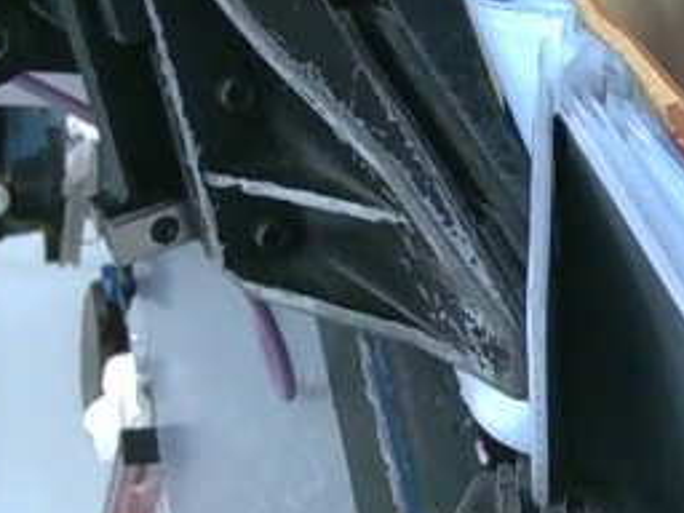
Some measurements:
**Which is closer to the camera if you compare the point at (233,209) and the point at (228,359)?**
the point at (233,209)

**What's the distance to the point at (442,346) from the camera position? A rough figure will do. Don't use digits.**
one hundred ninety-eight millimetres

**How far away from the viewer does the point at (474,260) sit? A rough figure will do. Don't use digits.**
one hundred eighty-two millimetres

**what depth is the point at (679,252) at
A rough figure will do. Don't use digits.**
one hundred twenty-one millimetres

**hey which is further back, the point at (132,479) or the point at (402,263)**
the point at (132,479)

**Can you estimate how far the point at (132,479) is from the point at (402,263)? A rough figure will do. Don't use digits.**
seven hundred fifty-four millimetres

